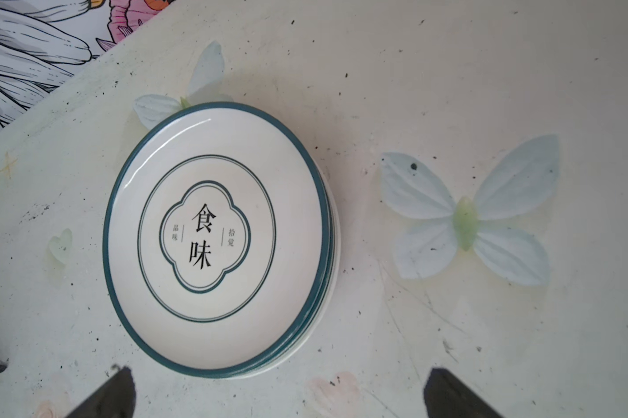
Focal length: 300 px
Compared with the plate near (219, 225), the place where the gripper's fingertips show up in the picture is lower.
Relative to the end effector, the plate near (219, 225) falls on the left.
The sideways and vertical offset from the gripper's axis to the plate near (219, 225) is 44mm left and 20mm down.
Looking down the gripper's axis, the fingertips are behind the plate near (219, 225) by 138mm.
